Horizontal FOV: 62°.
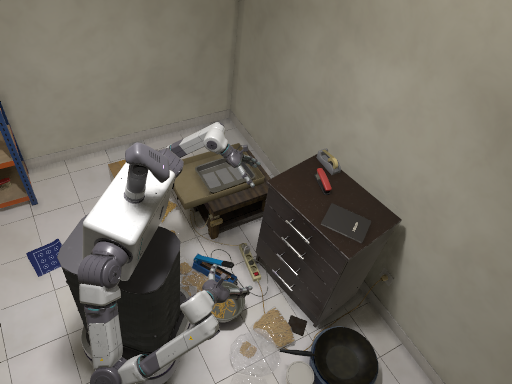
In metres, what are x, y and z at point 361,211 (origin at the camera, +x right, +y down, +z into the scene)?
(0.524, 0.097, 2.130)

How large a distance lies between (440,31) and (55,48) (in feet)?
7.039

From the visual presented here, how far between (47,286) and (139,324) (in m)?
0.983

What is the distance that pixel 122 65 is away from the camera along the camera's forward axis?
9.465 ft

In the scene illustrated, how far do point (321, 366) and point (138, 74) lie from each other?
222.0 cm

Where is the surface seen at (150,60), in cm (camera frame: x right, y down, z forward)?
(-72.9, -90.9, 296.4)

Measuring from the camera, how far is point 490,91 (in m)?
1.585

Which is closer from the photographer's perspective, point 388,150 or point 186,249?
point 388,150

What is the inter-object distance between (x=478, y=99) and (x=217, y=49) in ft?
6.690

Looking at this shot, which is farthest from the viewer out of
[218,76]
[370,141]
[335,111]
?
[218,76]

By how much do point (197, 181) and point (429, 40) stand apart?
5.206 feet

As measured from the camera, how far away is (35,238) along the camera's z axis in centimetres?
271.2

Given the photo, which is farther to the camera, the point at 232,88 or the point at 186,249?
the point at 232,88

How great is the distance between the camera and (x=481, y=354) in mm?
2016

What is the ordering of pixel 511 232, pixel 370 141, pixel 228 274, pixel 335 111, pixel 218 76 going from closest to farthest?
1. pixel 511 232
2. pixel 370 141
3. pixel 335 111
4. pixel 228 274
5. pixel 218 76

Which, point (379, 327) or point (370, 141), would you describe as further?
point (379, 327)

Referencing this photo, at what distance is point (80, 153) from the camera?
3210 millimetres

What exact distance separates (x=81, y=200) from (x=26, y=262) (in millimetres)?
547

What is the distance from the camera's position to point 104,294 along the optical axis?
1.298m

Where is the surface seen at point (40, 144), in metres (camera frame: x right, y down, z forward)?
(-1.505, -0.332, 2.996)

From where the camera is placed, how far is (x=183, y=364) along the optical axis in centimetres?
230.1

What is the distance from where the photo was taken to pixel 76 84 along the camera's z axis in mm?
2816

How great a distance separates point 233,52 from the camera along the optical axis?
3271mm
